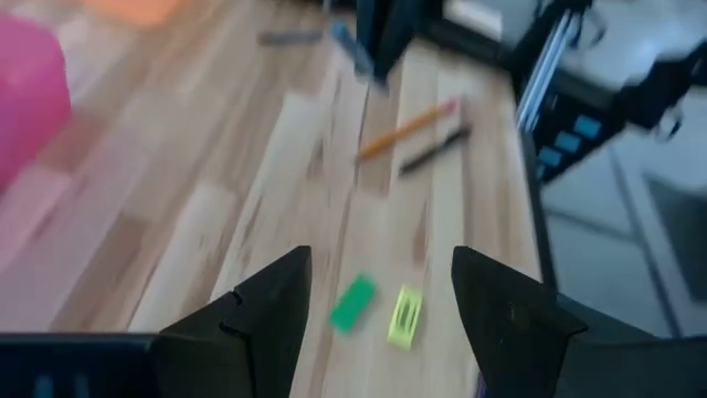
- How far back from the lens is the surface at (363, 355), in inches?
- about 11.3in
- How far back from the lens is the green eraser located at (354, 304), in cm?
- about 30.2cm
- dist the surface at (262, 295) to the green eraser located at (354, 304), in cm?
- about 24.1cm
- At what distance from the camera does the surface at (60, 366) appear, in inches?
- about 1.4in
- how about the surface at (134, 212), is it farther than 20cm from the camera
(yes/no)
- yes
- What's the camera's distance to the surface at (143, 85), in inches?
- about 13.7in
